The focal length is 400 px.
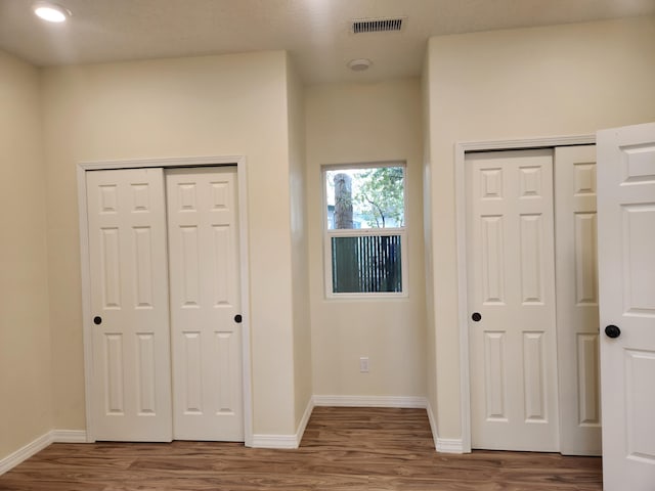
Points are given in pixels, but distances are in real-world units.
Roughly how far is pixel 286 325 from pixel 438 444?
1.32 m

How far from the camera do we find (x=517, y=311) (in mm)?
2652

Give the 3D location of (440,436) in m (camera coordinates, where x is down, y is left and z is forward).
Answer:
(1.30, -0.77, 2.72)

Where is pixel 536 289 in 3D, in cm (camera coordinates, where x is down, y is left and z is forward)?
(29, -138, 263)

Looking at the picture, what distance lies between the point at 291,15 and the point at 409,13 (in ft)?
2.34

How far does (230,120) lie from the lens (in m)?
2.85

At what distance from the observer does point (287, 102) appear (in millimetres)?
2818

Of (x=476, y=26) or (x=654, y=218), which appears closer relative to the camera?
(x=654, y=218)

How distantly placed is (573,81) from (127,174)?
3115 millimetres

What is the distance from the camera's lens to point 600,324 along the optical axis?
221cm

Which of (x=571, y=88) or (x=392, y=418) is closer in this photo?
(x=571, y=88)

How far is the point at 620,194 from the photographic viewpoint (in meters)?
2.12

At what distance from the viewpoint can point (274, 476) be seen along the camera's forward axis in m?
2.47

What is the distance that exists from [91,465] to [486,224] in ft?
10.1

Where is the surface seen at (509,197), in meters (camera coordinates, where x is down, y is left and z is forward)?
(-0.31, -1.20, 2.64)

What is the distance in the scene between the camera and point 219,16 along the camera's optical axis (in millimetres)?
2385

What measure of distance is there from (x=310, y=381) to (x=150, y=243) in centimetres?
177

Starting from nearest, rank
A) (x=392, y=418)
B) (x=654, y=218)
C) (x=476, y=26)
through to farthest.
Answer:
(x=654, y=218) → (x=476, y=26) → (x=392, y=418)

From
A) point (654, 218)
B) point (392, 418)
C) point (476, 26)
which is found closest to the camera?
point (654, 218)

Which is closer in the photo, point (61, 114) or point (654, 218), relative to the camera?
point (654, 218)

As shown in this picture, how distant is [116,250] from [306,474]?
204 centimetres

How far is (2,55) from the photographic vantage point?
2684 mm

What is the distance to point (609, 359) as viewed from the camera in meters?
2.18
